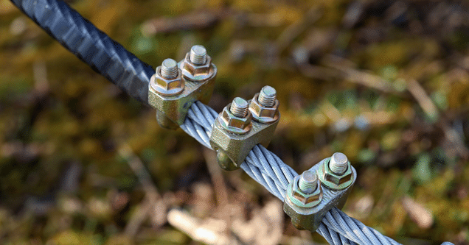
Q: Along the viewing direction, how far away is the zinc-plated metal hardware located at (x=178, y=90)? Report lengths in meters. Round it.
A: It's roughly 0.35m from the lens.
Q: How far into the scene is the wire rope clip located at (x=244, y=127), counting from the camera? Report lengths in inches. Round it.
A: The wire rope clip located at (x=244, y=127) sits about 13in away.
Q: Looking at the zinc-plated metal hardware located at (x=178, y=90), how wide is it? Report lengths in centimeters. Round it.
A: Around 5cm, I'd say.
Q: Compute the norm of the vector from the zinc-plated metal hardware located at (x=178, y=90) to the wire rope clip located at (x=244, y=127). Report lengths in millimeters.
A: I'd say 46mm.
